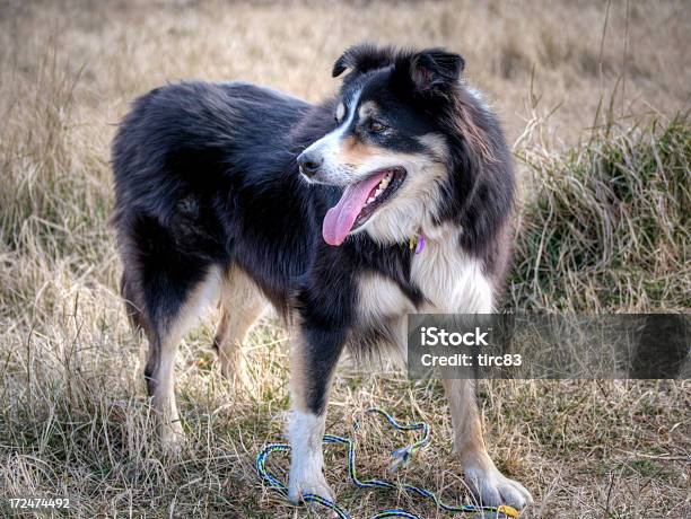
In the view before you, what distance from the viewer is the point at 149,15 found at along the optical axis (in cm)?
1080

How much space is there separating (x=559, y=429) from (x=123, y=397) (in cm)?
202

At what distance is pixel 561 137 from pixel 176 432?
3596 mm

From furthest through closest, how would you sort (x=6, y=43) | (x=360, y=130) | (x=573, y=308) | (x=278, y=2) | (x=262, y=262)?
1. (x=278, y=2)
2. (x=6, y=43)
3. (x=573, y=308)
4. (x=262, y=262)
5. (x=360, y=130)

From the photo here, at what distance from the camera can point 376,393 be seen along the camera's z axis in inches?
155

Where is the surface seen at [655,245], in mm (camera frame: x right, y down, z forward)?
(1730, -79, 4312)

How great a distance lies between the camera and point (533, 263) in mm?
4367

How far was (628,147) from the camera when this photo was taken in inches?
178

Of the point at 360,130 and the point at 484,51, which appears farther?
the point at 484,51

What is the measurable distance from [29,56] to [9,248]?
2.89m

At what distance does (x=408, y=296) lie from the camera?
10.1 ft

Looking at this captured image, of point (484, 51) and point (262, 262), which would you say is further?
point (484, 51)

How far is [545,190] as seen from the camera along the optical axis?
449 centimetres

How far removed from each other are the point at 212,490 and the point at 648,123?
10.9ft

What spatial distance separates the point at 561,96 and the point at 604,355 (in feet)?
12.1

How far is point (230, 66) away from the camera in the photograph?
326 inches

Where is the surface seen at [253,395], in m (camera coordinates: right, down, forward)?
(-0.45, 0.67, 3.78)

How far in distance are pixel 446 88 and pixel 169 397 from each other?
1.92 meters

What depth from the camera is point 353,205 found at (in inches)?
115

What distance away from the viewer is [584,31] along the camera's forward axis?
28.0 ft

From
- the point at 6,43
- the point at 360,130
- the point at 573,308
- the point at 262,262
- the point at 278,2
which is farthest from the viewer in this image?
the point at 278,2

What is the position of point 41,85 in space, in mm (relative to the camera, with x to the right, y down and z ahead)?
(-2142, -1228, 5438)
